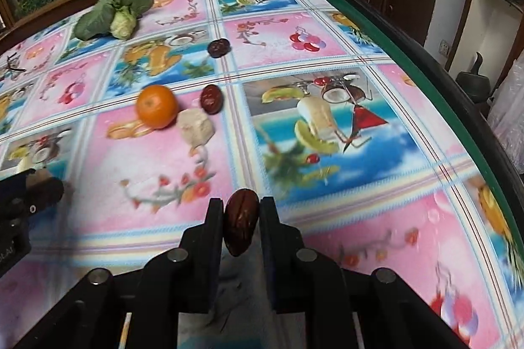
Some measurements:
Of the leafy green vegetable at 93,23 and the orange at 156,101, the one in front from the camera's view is the orange.
